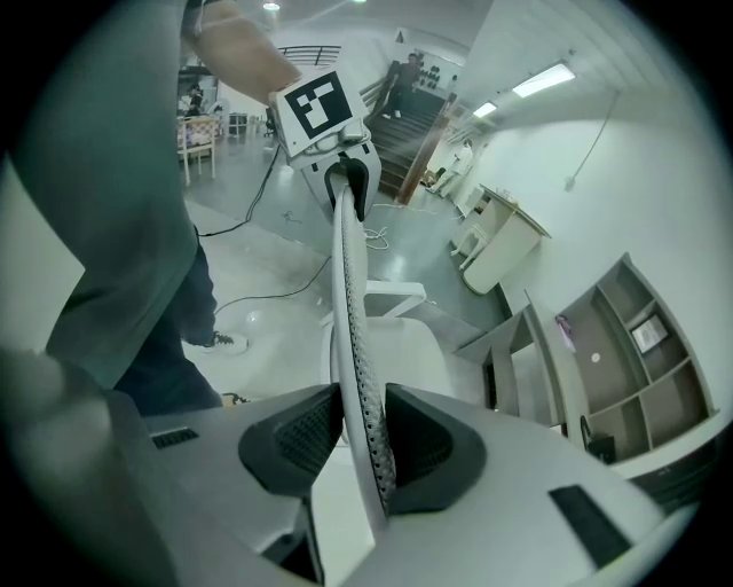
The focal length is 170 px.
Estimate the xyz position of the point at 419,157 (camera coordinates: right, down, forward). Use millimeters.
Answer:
(696, -1835, 1857)

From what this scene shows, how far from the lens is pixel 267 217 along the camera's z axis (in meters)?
1.141

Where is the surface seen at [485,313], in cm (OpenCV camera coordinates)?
(98.0, 14.0, 126.5)

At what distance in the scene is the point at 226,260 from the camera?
1105mm

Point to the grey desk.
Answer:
(540,355)

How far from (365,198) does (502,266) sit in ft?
4.857

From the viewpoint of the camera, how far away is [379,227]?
1532 mm

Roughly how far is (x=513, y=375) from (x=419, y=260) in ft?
3.635

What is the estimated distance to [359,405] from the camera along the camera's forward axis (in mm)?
91

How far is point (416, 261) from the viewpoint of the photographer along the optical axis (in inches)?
53.46

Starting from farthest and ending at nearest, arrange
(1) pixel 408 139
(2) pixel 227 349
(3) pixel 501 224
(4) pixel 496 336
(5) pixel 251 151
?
(1) pixel 408 139
(5) pixel 251 151
(3) pixel 501 224
(4) pixel 496 336
(2) pixel 227 349

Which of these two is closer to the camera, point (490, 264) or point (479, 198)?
point (490, 264)

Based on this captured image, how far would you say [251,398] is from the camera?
68.5 centimetres

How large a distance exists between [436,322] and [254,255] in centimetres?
149.4

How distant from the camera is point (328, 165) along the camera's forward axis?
18.0cm

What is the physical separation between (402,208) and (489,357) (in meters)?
2.012

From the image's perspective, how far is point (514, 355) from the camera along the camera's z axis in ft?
3.315
